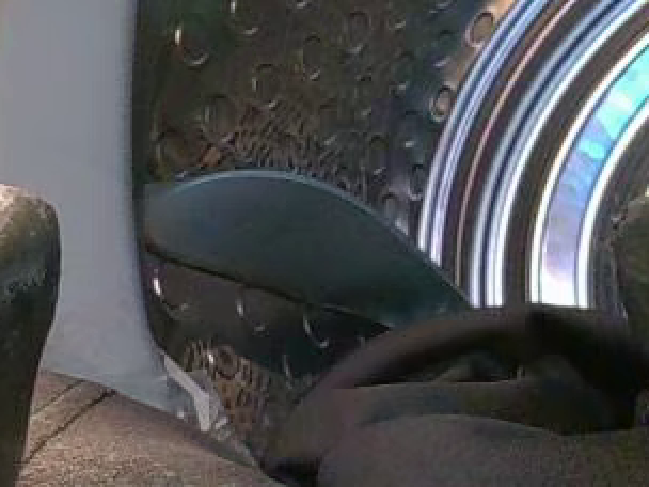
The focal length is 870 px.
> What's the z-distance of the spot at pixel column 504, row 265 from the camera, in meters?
About 0.663 meters.
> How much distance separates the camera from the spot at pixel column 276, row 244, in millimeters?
About 410 millimeters.
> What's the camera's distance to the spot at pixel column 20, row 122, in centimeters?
About 21.9 centimeters.
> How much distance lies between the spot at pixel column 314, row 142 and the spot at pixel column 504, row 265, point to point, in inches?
About 8.7 inches.
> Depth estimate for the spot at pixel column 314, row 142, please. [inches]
About 20.0 inches.
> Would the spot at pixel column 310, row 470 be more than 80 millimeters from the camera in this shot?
Yes.
